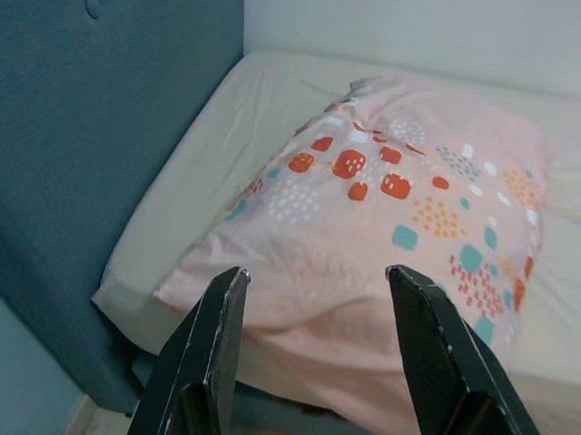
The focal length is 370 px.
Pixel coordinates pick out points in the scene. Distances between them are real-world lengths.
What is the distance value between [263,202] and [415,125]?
270 mm

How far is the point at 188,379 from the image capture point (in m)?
0.07

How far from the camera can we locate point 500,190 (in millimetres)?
471

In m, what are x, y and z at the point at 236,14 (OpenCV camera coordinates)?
(-0.137, -0.475, 0.857)

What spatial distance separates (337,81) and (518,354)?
2.348 feet

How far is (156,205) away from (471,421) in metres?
0.57

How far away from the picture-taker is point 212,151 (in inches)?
27.13

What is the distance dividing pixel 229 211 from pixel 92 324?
0.28m

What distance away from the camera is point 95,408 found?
767 millimetres

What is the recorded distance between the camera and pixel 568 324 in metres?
0.48

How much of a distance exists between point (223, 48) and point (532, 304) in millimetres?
768

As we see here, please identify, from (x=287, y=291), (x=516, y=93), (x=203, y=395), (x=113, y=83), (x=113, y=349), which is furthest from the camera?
(x=516, y=93)

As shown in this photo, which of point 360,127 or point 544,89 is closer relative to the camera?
point 360,127

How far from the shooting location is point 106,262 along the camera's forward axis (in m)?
0.53

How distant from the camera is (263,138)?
0.74 m

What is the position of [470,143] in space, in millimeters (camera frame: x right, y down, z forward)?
(251, -106, 527)

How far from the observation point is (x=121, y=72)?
1.566 feet

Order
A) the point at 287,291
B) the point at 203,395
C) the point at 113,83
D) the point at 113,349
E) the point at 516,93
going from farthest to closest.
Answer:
1. the point at 516,93
2. the point at 113,349
3. the point at 113,83
4. the point at 287,291
5. the point at 203,395

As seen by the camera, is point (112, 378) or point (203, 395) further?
point (112, 378)

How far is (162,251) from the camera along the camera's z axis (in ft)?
1.70

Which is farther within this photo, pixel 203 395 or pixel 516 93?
pixel 516 93

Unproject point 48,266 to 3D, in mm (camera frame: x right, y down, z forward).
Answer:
(-282, 57, 419)

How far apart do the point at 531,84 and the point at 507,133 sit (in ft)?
1.74
